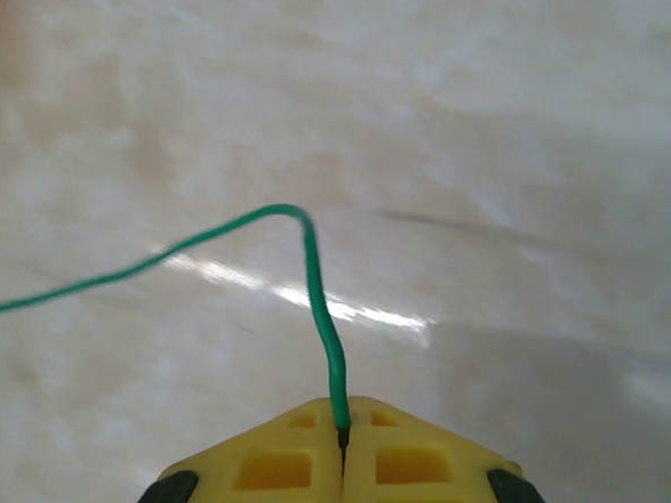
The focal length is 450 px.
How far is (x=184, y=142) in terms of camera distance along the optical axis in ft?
0.670

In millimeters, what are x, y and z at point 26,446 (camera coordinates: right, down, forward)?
(-158, 100, 227)

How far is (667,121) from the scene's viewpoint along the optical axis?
14.0 centimetres

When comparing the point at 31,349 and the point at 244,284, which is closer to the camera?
the point at 244,284

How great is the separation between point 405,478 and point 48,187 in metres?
0.239

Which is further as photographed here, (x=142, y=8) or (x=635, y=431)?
(x=142, y=8)

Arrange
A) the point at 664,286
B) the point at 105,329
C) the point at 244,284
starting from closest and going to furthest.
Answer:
the point at 664,286 < the point at 244,284 < the point at 105,329

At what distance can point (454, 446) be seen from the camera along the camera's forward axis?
70 millimetres

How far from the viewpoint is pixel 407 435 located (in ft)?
0.244

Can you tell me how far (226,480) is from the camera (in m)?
0.062

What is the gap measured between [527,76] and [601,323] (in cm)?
8.7

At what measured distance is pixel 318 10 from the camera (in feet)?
0.606

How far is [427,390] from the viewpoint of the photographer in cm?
16.0

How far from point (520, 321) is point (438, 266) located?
0.033 metres

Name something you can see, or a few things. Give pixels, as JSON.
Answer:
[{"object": "green cable", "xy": [313, 260]}]

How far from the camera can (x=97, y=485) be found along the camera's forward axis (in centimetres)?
21.0

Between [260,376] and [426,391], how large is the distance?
0.067m

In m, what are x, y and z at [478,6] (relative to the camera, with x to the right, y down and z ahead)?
(0.052, -0.089, 0.162)
